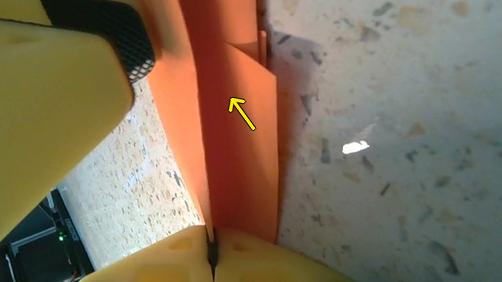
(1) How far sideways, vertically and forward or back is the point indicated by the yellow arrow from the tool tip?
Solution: 0.3 cm to the right, 4.2 cm up, 0.2 cm back
